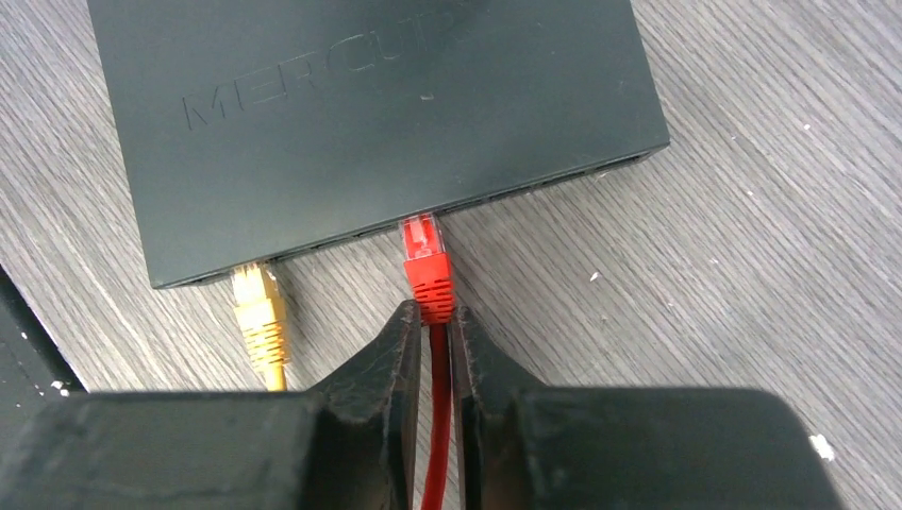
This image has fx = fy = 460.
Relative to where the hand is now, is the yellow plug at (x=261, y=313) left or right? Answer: Left
